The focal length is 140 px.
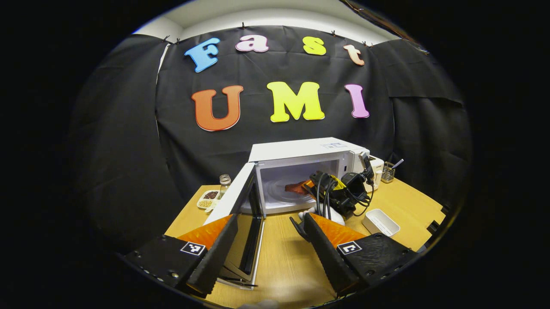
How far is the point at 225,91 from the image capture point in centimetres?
67.0

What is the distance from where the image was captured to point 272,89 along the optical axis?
2.360 feet

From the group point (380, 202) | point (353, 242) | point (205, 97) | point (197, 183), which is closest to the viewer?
point (353, 242)

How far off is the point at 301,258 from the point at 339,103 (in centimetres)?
93.8

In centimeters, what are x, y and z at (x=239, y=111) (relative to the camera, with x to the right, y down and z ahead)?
(-18.9, -29.0, 71.1)

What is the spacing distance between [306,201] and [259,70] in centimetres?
83.5

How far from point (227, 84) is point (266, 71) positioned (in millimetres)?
251

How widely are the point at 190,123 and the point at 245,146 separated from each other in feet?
1.18

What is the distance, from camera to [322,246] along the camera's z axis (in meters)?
0.08

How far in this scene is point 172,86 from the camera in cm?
56.7

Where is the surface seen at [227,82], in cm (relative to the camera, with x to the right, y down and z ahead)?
(-26.9, -49.9, 66.0)

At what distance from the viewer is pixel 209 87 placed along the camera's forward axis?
643 millimetres

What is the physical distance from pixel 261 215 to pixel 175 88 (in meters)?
0.91

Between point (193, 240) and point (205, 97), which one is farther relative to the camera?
point (205, 97)

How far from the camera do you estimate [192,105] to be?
0.64 m

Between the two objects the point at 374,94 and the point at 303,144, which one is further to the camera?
the point at 374,94

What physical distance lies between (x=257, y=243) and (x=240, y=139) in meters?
0.60

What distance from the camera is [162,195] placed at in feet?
1.91

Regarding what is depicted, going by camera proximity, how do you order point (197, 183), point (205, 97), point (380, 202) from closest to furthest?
point (380, 202) → point (205, 97) → point (197, 183)

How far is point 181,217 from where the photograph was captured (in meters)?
0.41

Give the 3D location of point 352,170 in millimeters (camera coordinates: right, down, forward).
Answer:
(253, 49, 384)

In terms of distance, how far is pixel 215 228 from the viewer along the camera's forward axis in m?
0.10
